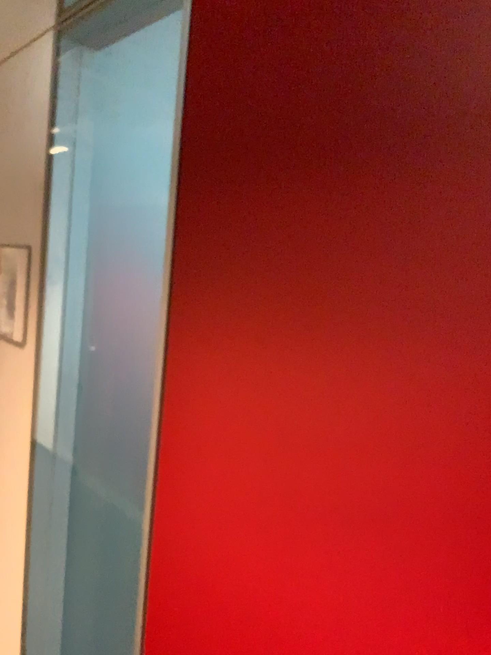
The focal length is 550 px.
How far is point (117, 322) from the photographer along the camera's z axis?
1.15 meters

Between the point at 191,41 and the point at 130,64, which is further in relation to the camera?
the point at 130,64

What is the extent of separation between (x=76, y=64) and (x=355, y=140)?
2.61 ft

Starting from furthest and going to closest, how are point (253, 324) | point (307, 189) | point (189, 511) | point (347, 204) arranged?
point (189, 511), point (253, 324), point (307, 189), point (347, 204)

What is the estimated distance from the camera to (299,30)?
0.62 metres

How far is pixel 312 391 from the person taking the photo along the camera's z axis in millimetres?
606

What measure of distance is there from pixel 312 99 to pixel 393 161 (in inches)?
5.4

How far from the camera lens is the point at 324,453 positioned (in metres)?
0.59

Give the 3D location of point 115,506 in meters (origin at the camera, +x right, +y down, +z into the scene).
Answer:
(-0.27, 0.39, 1.15)

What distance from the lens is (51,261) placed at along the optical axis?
1150 millimetres

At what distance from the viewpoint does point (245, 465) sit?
2.23 ft

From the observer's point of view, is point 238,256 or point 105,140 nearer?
point 238,256

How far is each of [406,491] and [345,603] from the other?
5.8 inches

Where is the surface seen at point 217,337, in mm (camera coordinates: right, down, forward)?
(-35, 23, 722)

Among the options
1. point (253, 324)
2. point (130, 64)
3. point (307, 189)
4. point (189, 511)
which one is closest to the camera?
point (307, 189)

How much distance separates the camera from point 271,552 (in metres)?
0.65

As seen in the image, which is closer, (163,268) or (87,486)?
(163,268)

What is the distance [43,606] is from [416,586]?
0.99m

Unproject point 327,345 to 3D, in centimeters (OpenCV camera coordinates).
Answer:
(9, 3, 59)

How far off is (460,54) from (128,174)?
74 cm

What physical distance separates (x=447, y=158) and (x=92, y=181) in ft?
2.88

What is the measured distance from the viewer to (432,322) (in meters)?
0.50

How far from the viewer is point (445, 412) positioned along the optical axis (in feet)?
1.60
